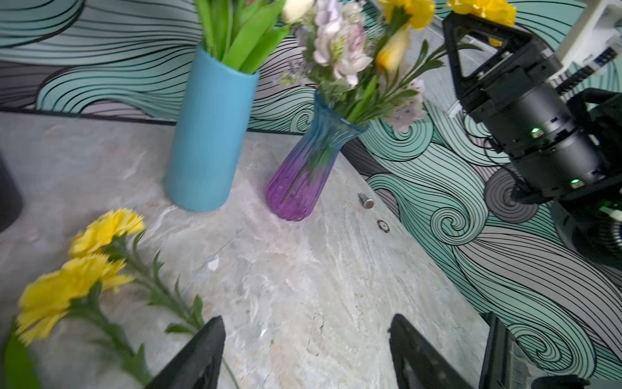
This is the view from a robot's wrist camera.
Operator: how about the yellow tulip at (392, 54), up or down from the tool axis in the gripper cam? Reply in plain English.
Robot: Nudge it up.
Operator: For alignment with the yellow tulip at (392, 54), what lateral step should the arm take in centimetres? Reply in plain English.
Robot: Around 11.1 cm right.
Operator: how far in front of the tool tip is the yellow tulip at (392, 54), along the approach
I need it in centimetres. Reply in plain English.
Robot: 26.9 cm in the pointing direction.
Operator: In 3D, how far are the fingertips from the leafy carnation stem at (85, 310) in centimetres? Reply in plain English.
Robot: About 24.6 cm from the leafy carnation stem at (85, 310).
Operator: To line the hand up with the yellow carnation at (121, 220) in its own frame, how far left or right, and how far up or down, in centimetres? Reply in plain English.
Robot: The sideways and vertical offset from the gripper's axis to the yellow carnation at (121, 220) is 21.7 cm left and 4.9 cm down.
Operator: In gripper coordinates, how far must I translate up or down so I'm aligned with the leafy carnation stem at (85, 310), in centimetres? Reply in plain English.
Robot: The up/down move of the end effector in its own frame that lines it up with the leafy carnation stem at (85, 310) is 9.5 cm down.
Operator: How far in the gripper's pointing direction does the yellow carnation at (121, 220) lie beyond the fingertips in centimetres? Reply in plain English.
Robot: Roughly 15.5 cm ahead of the tips.
